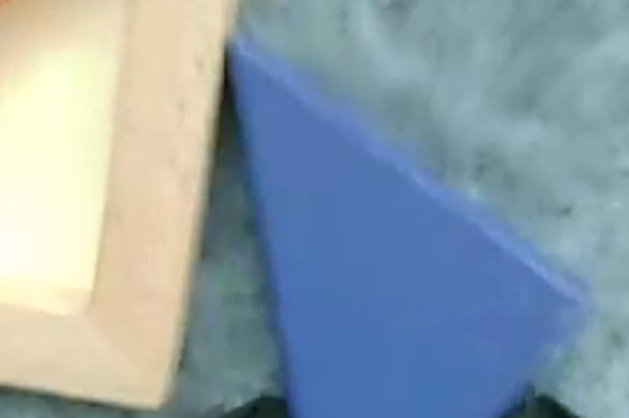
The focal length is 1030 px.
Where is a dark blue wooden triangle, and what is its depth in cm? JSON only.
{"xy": [392, 293], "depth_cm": 10.7}
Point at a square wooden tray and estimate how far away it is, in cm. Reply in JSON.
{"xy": [188, 26], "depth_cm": 10.1}
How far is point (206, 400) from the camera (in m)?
0.12
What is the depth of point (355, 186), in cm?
10.5
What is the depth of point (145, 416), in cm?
12.1
